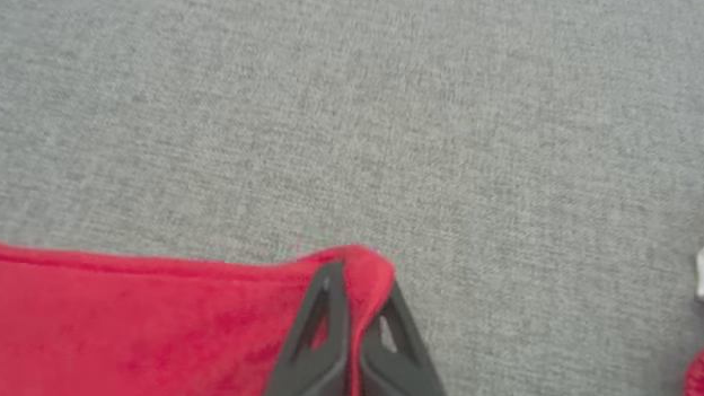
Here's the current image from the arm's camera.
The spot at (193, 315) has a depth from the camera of 11 cm.
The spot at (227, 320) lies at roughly 11 cm from the camera.
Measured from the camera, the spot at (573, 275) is 13 cm away.
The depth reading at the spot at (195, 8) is 17 cm.
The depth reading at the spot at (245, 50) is 16 cm.
